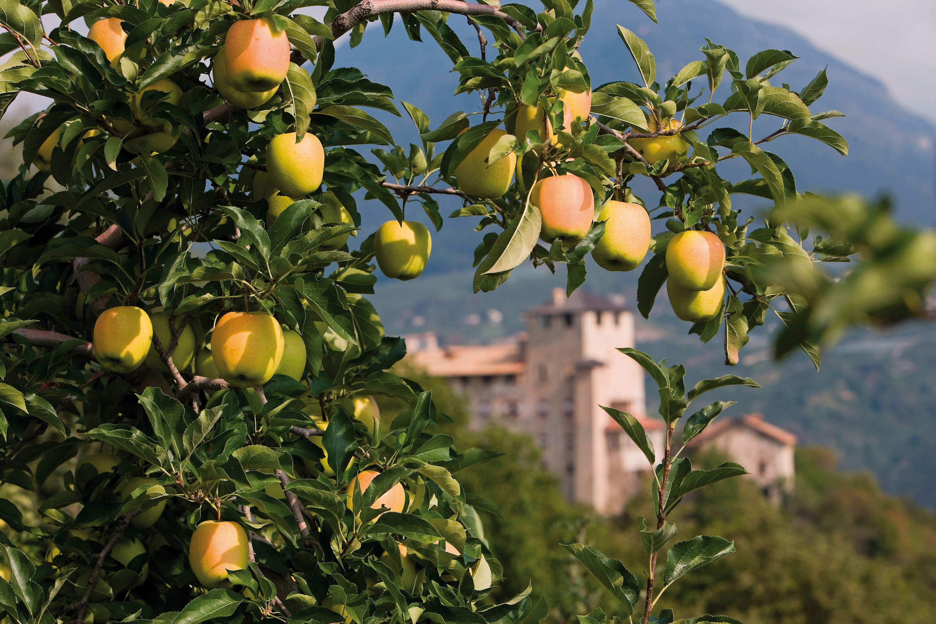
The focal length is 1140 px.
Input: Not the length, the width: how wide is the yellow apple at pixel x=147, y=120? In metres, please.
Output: approx. 0.07 meters
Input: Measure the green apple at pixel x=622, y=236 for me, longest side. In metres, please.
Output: approx. 0.08 meters
